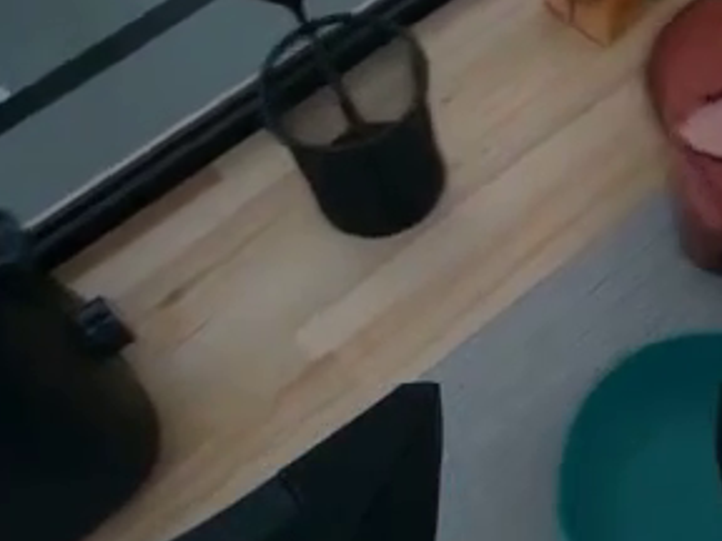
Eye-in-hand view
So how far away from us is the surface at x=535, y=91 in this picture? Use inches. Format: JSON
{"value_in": 20.5}
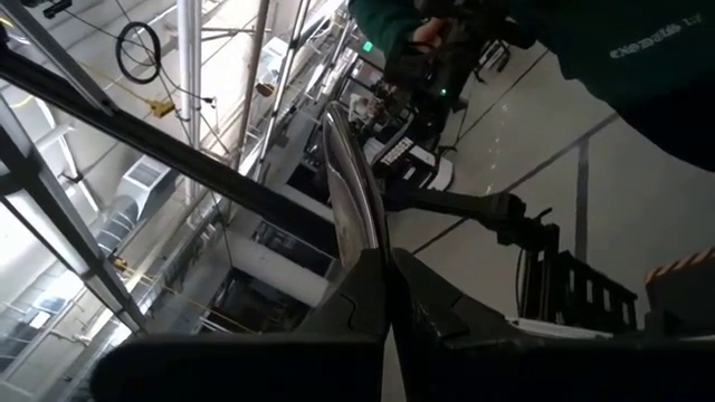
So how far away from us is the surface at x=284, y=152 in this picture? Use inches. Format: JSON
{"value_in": 194.5}
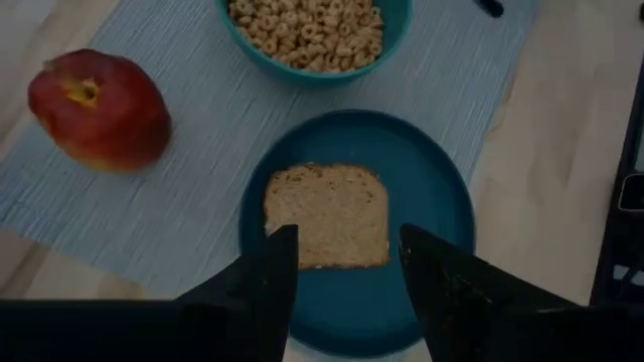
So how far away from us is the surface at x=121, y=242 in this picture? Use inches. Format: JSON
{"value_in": 10.3}
